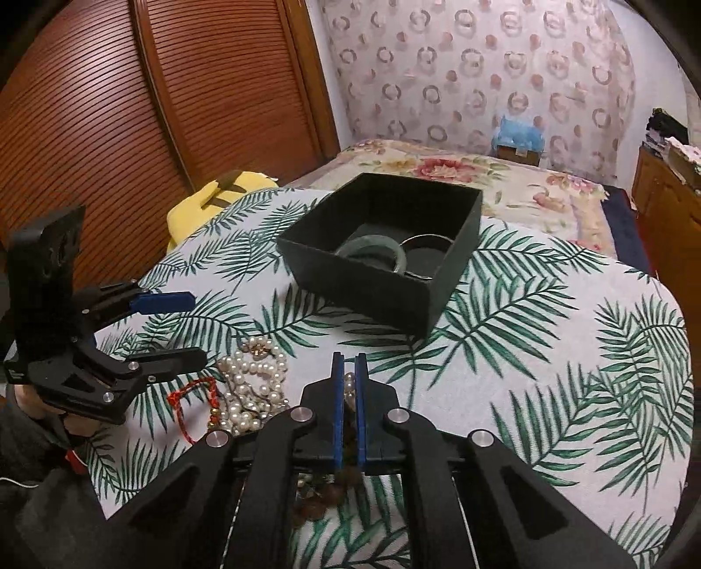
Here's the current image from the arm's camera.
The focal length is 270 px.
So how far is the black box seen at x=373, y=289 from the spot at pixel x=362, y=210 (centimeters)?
approx. 13.6cm
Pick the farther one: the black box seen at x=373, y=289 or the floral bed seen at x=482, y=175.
the floral bed
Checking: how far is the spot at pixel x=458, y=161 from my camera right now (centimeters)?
approx. 106.4cm
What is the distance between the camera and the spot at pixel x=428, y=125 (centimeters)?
approx. 169.4cm
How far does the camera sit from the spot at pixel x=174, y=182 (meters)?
approx. 0.751m
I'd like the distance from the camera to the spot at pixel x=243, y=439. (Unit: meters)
approx. 0.071m
